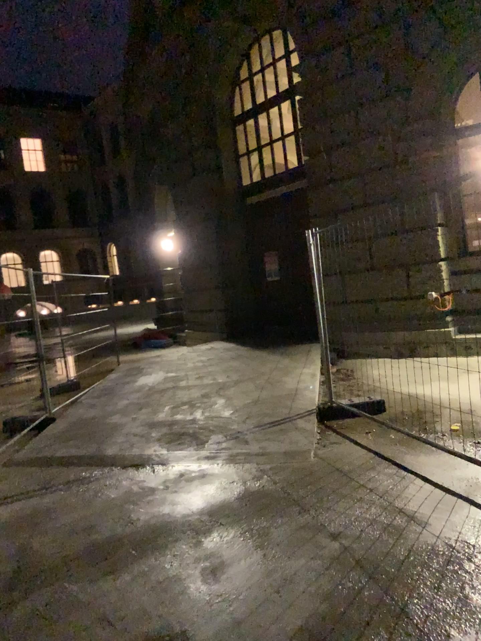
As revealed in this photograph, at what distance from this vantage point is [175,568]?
274 cm

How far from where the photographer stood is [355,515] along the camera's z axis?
312 cm

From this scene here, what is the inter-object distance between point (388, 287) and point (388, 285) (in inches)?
0.8

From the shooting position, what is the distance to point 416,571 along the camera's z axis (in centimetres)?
249

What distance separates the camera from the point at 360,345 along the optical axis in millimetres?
4781

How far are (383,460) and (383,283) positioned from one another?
138 cm

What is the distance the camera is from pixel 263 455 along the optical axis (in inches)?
173

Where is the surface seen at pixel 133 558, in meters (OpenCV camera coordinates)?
(-0.58, 1.33, 2.89)

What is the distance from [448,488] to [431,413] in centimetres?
64

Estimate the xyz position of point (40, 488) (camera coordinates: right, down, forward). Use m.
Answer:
(-1.56, 1.37, 4.20)

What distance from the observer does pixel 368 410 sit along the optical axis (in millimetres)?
4578

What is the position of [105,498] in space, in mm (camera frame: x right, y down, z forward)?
(-963, 1327, 3836)

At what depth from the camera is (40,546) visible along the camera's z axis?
10.4 feet

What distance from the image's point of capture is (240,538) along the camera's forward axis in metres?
2.98

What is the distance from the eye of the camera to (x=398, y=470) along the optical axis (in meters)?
3.78

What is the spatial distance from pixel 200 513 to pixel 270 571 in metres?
0.86

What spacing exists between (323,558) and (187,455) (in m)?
2.08
